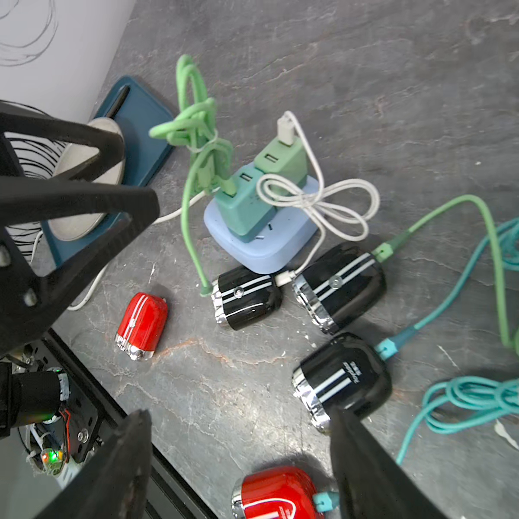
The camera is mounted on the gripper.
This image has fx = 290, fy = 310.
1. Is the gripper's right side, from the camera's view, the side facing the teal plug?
yes
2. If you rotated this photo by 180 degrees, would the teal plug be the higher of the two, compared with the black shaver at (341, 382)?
yes
